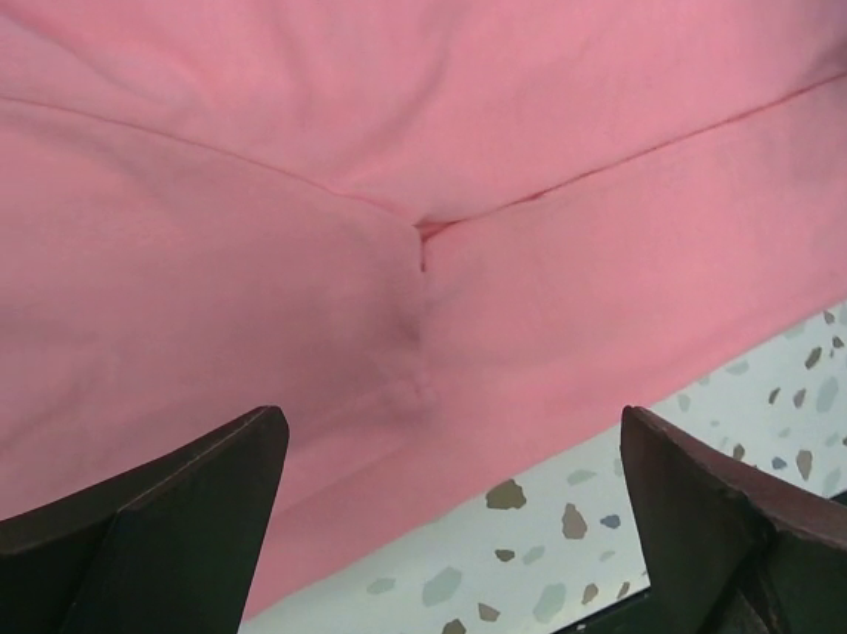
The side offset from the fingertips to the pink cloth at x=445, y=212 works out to 0.5 centimetres left.
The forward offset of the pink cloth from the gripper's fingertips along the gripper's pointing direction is 9.1 centimetres.
